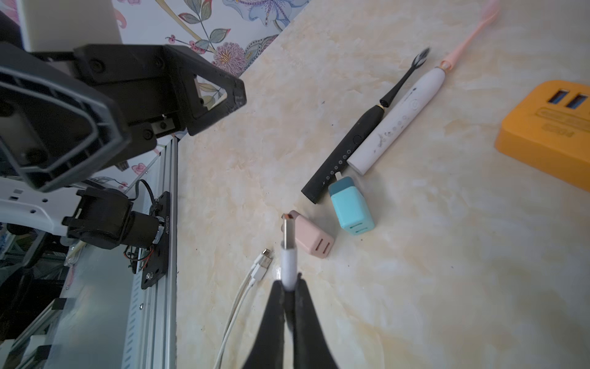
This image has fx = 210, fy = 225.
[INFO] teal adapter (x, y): (351, 208)
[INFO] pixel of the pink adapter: (311, 234)
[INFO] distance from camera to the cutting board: can't see any cutting board
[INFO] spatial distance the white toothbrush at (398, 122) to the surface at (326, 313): 7.8 inches
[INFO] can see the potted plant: nope
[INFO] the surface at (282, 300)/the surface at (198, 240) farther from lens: the surface at (198, 240)
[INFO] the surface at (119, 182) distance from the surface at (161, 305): 19.8 inches
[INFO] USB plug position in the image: (288, 234)
